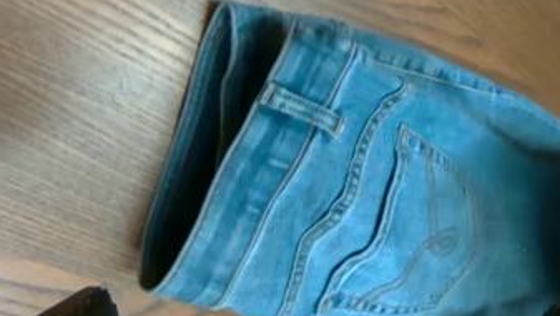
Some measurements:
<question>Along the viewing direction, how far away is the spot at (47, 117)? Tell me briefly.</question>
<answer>About 310 mm.</answer>
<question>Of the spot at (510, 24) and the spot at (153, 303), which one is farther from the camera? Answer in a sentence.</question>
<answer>It would be the spot at (510, 24).</answer>
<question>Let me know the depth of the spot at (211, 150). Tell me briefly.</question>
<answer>353 mm or so.</answer>
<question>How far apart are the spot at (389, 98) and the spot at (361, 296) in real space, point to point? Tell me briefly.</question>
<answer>Roughly 137 mm.</answer>
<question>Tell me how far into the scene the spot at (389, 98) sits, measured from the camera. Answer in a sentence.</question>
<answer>It's about 327 mm away.</answer>
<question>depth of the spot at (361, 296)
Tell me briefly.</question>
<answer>About 367 mm.</answer>
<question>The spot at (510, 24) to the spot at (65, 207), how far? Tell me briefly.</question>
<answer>Approximately 380 mm.</answer>
